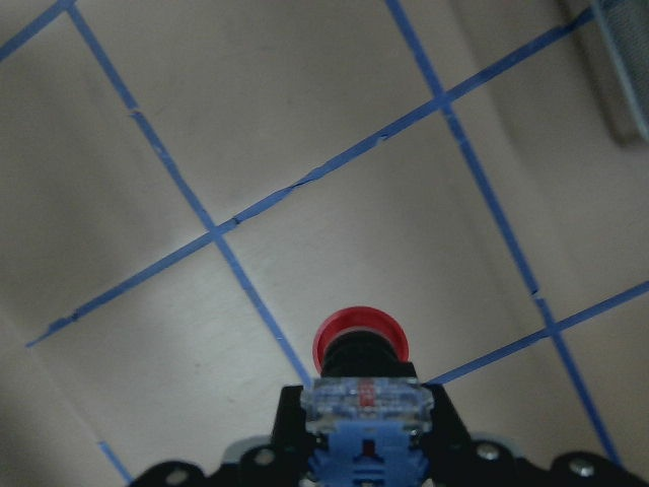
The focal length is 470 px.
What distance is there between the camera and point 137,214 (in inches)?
17.83

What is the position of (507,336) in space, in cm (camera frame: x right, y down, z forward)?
(17.2, 9.3, 45.6)

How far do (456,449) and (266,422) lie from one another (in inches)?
16.68

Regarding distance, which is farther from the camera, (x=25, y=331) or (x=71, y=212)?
(x=25, y=331)

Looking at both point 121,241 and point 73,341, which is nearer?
point 121,241

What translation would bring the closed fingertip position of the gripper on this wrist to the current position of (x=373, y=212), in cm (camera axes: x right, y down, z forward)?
(2.9, -8.6, 27.4)

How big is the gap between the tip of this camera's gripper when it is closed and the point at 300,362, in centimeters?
33.1

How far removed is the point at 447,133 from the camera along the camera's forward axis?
41.0 centimetres

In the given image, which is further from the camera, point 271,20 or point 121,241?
point 121,241

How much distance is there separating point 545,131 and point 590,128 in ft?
0.124

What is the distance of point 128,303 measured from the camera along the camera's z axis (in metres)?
0.479

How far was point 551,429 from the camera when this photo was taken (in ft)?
1.572

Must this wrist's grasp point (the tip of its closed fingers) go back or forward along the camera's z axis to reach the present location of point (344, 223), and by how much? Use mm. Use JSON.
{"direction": "forward", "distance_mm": 279}

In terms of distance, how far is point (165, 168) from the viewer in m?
0.439

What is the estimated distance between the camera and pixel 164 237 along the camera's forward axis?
0.457m

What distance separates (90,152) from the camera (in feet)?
1.446

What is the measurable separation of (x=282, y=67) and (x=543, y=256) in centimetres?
29.0

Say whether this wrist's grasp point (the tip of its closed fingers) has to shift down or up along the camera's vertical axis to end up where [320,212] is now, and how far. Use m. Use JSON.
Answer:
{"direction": "up", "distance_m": 0.086}

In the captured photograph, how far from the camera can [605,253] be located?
1.399ft

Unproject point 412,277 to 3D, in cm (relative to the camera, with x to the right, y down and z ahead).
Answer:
(7.8, 3.5, 44.8)

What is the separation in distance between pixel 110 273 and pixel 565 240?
0.439 meters

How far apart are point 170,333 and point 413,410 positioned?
0.404 m

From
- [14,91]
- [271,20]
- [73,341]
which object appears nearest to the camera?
[271,20]

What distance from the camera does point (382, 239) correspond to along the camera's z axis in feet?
1.444

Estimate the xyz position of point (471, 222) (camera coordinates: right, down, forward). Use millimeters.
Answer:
(129, -16, 429)

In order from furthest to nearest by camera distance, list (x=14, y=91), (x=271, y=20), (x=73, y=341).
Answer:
(x=73, y=341) > (x=14, y=91) > (x=271, y=20)

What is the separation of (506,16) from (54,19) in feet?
1.279
